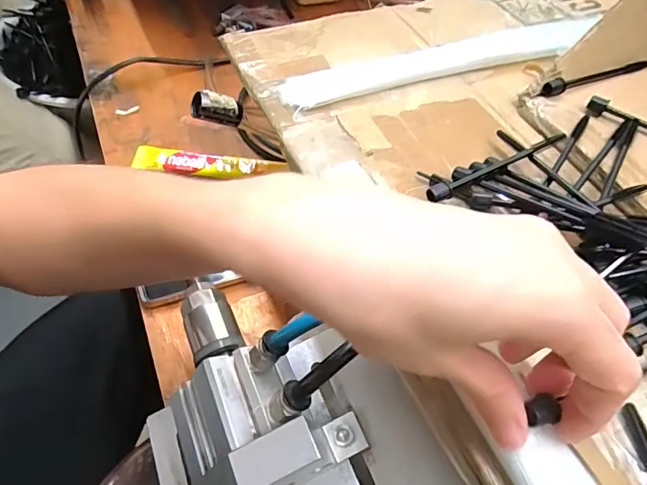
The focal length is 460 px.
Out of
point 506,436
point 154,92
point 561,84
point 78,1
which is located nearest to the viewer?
point 506,436

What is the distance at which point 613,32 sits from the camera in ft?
1.07

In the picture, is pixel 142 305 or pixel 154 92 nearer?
pixel 142 305

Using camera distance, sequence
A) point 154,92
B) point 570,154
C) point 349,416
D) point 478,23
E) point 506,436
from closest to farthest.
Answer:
point 506,436, point 349,416, point 570,154, point 478,23, point 154,92

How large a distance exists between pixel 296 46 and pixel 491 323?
298 mm

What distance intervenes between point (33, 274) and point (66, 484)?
1.056 feet

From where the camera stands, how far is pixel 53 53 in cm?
77.4

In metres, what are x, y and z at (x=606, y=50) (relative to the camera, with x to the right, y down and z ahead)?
(0.203, -0.139, 0.328)

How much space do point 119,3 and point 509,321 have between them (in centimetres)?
67.8

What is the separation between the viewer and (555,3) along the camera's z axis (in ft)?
1.41

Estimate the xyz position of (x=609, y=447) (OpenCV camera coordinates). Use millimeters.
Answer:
(115, 82, 190)

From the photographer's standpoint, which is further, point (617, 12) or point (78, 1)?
point (78, 1)

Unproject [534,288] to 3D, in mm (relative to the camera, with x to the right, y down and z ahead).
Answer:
(57, 12, 127)

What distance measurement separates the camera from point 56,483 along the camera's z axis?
0.44 m

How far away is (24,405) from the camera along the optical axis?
0.43 metres

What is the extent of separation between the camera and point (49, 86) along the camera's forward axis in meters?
0.75

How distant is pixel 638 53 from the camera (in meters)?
0.34

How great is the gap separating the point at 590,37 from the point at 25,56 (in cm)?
84.6

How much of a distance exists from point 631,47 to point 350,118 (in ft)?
0.72

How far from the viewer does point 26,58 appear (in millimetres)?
768

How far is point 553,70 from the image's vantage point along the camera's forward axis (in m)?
0.33

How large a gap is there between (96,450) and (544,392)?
451 mm
